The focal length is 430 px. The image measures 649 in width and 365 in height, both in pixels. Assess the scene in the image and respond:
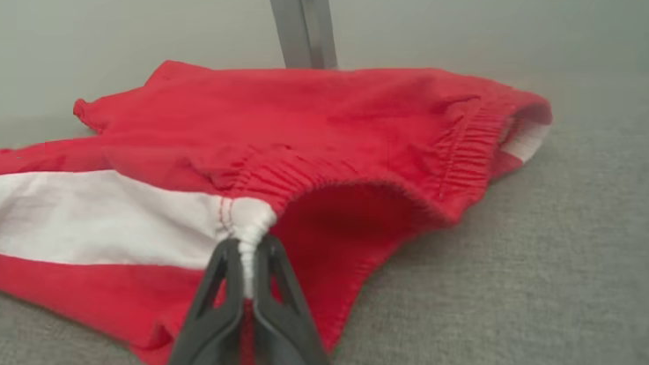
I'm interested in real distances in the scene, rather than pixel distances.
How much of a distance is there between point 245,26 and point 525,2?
1.089 ft

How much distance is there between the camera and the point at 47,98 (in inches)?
30.19

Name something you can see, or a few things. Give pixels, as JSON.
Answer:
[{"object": "garment", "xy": [313, 117]}]

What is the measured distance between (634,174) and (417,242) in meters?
0.10

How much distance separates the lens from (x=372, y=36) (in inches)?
22.97

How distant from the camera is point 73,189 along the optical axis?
0.15m

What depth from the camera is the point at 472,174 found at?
0.18 m

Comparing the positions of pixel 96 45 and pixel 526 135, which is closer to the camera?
pixel 526 135

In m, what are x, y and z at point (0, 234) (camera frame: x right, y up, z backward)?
(-0.137, -0.021, -0.161)

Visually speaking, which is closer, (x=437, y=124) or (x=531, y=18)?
(x=437, y=124)

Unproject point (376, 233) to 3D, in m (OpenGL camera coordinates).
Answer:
(0.018, -0.019, -0.166)

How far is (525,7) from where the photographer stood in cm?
52.0

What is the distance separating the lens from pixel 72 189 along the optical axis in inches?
6.02

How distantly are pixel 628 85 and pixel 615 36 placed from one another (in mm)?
308

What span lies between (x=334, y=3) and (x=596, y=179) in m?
0.44

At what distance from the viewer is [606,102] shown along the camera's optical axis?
0.25 meters

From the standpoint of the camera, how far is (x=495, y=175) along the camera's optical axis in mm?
205

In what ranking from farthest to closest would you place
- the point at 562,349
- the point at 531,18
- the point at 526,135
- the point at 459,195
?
the point at 531,18 > the point at 526,135 > the point at 459,195 > the point at 562,349
